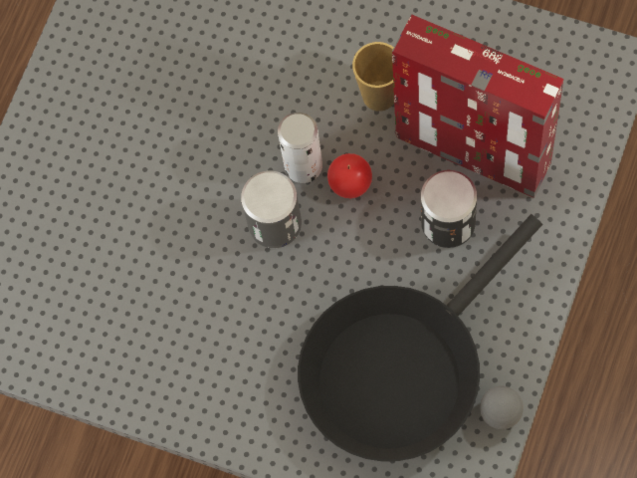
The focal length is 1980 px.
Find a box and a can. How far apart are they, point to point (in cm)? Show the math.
Box: at (475, 106), depth ≈ 253.0 cm
Can: at (448, 208), depth ≈ 261.0 cm
Gap across the image ≈ 13.3 cm
Depth gap = 261.0 - 253.0 = 8.0 cm
Distance = √(gap across the image² + depth gap²) = √(13.3² + 8.0²) = 15.5 cm
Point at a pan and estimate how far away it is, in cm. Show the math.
Pixel: (396, 364)
Opposite edges: (411, 287), (467, 416)
Size in the image = √((467 - 411)² + (416 - 287)²) = 141 px
Physical size ≈ 18.9 cm
Depth = focal length · physical size / size in the image = 1980 · 18.9 / 141 = 265.4 cm
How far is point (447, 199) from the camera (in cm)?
261.4
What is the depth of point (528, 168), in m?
2.64
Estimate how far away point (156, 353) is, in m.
2.68
